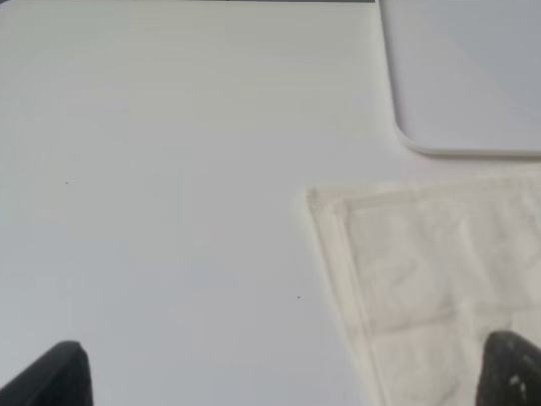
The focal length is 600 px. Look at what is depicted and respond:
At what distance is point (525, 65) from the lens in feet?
1.969

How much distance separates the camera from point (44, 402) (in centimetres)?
8.8

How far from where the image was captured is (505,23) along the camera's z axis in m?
0.644

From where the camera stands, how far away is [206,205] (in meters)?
0.468

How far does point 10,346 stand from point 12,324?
0.016 metres

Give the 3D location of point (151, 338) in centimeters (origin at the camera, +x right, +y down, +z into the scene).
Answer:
(-7.7, 8.8, 39.2)

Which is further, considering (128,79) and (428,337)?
(128,79)

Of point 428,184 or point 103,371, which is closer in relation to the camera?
point 103,371

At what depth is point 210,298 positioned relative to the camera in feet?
1.362

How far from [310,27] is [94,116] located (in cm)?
24.6

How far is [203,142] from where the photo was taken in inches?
20.15

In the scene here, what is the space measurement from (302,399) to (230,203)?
163mm

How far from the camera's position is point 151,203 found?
0.465m

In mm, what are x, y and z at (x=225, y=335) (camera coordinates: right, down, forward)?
(-30, 87, 397)

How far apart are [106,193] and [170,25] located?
0.232 metres

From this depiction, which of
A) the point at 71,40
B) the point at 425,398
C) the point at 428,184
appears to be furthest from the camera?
the point at 71,40

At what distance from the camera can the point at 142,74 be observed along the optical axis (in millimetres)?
567

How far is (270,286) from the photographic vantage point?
42.4 cm

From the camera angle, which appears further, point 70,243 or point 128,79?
point 128,79

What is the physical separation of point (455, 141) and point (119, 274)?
0.994 feet

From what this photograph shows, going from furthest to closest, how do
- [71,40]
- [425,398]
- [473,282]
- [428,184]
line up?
[71,40] → [428,184] → [473,282] → [425,398]

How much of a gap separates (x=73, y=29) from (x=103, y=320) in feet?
1.106

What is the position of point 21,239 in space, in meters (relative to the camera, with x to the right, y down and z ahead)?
(-0.181, 0.026, 0.438)
